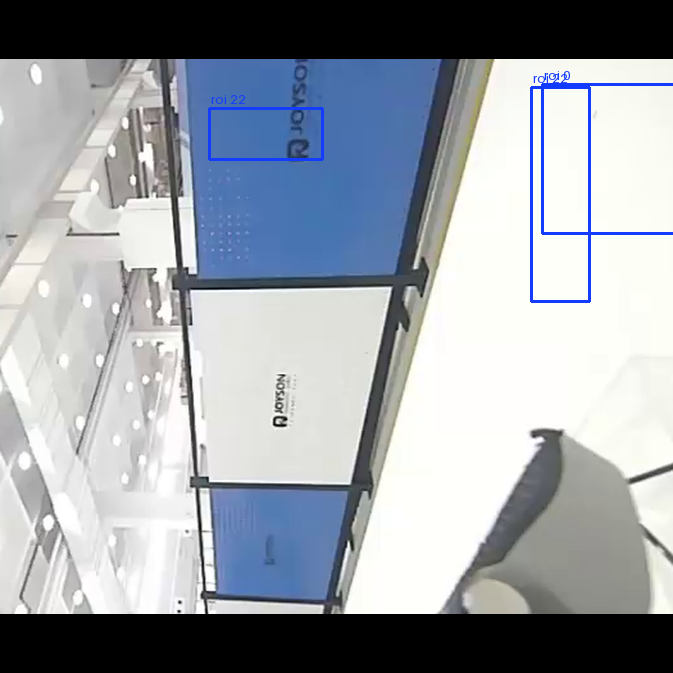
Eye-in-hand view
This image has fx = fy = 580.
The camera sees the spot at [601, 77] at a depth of thirty centimetres.
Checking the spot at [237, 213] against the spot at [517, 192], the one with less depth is the spot at [517, 192].
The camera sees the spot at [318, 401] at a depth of two hundred fifty-seven centimetres.
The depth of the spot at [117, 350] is five hundred forty-three centimetres.
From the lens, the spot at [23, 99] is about five hundred fifty centimetres away.
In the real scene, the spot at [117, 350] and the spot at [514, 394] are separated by five hundred fifty-six centimetres, point to point.
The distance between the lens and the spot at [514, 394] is thirty-seven centimetres.
